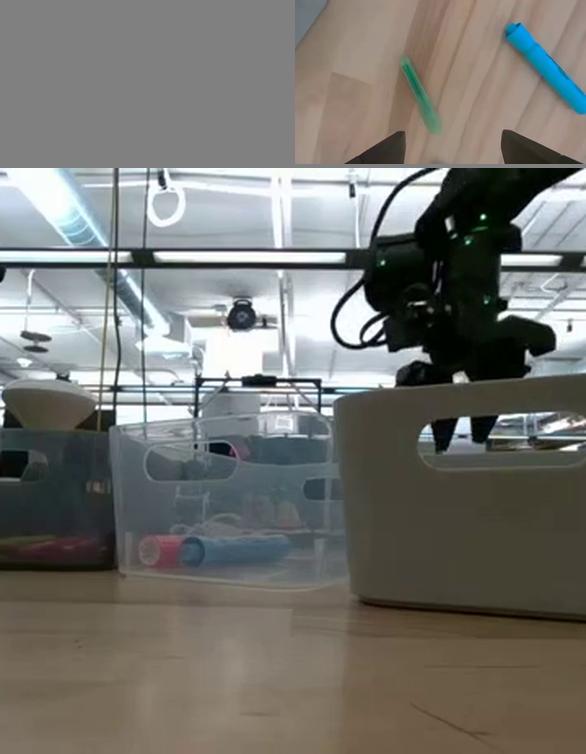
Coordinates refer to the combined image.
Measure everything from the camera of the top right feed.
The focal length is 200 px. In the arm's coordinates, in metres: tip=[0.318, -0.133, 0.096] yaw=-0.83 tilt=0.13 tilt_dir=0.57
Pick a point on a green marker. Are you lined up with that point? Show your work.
Green marker: at (420, 103)
Where the gripper would land: (443, 99)
Gap right in the picture ≈ -0.024 m
Gap up in the picture ≈ -0.004 m
Picture right, in the arm's axes = (cos(yaw), sin(yaw)) = (cos(-0.83), sin(-0.83)) = (0.675, -0.738)
Picture up, in the arm's axes = (-sin(yaw), cos(yaw)) = (0.738, 0.675)
Move = gap right × picture right + gap up × picture up = -0.024 × (0.675, -0.738) + (-0.004) × (0.738, 0.675) = (-0.019, 0.015) m
New position = tip + move = (0.318, -0.133) + (-0.019, 0.015) = (0.299, -0.118) m
Length of the move = √((-0.019)² + 0.015²) = 0.024 m
Lined up (within 0.02 m)? 0.024 ≥ 0.02, so no
